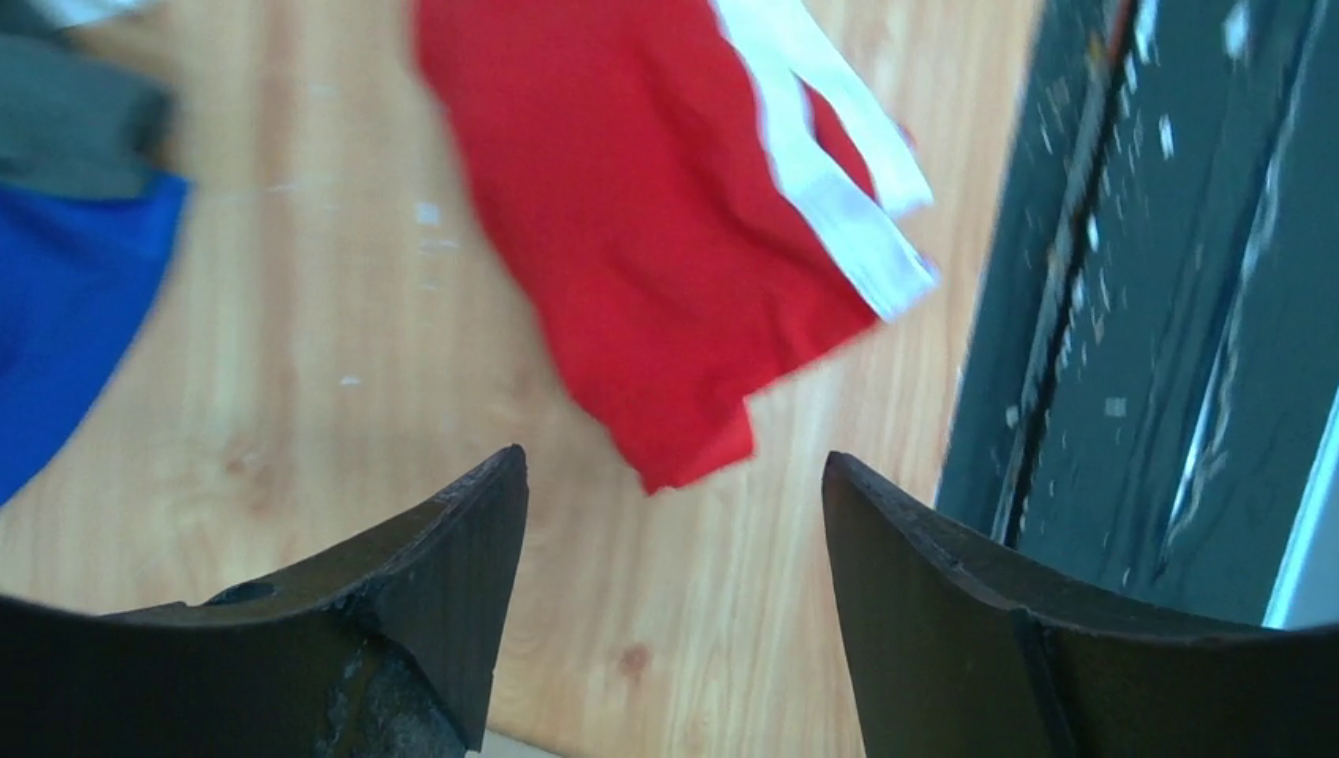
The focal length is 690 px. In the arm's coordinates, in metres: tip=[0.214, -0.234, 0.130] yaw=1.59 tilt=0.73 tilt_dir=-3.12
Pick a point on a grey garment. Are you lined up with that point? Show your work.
Grey garment: pixel (86, 114)
Spot straight below the gripper: (675, 394)
Gap right in the picture ≈ -0.172 m
Gap up in the picture ≈ 0.084 m
Picture right, in the arm's axes = (cos(yaw), sin(yaw)) = (cos(1.59), sin(1.59)) = (-0.019, 1.000)
Picture up, in the arm's axes = (-sin(yaw), cos(yaw)) = (-1.000, -0.019)
Move = gap right × picture right + gap up × picture up = -0.172 × (-0.019, 1.000) + 0.084 × (-1.000, -0.019) = (-0.081, -0.174) m
Goal = tip + move = (0.214, -0.234) + (-0.081, -0.174) = (0.133, -0.408) m
Length of the move = √((-0.081)² + (-0.174)²) = 0.192 m
Lined up (within 0.02 m)? 0.192 ≥ 0.02, so no
